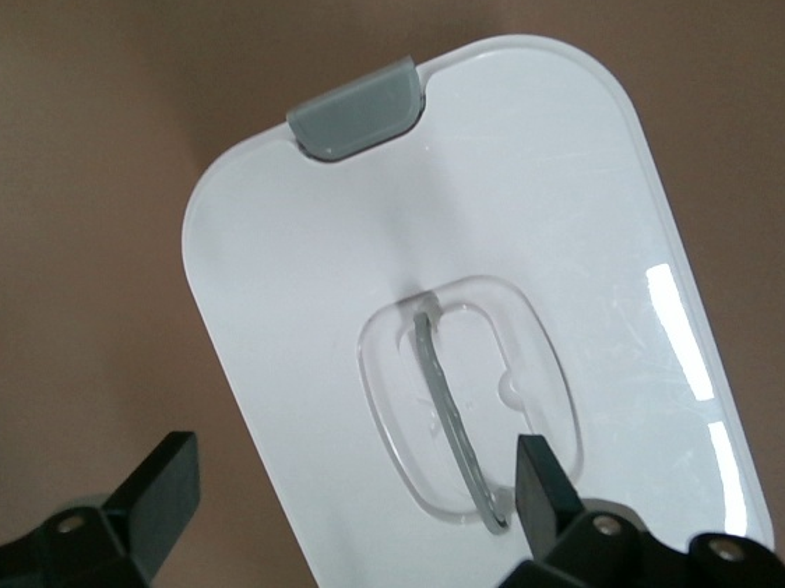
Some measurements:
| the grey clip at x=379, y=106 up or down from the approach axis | up |
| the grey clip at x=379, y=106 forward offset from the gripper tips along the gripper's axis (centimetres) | 9.7 |
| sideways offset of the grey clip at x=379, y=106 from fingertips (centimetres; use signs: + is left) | -0.5 |
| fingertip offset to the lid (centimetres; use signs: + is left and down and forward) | -4.0, -3.9, 10.5 |
